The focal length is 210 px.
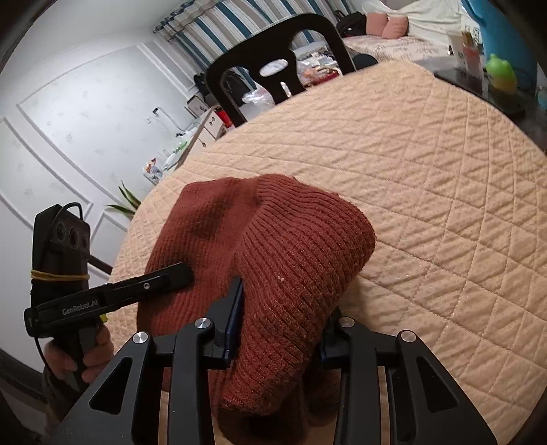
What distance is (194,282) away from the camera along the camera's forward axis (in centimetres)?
15.7

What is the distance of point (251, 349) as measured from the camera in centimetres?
7.5

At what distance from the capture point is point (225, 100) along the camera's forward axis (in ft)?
1.709

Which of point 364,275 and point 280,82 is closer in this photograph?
point 364,275

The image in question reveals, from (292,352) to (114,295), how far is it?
12.1 cm

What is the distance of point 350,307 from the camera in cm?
13.1

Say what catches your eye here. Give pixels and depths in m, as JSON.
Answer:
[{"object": "quilted cover", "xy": [444, 171], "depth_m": 0.133}]

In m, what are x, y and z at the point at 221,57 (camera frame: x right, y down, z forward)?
(-0.137, -0.474, 0.421)

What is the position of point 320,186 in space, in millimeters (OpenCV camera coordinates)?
(49, -45, 206)

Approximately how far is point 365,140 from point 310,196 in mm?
152

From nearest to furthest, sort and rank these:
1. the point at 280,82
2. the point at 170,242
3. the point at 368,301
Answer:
the point at 368,301 → the point at 170,242 → the point at 280,82

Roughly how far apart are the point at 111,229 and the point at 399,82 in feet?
6.006

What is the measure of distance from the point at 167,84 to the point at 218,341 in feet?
11.455

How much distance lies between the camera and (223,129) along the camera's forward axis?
2.700 meters

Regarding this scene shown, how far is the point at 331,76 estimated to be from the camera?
41.67 inches

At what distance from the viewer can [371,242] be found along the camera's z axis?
0.297ft

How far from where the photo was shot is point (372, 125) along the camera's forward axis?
0.697ft

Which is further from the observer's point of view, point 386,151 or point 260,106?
point 260,106
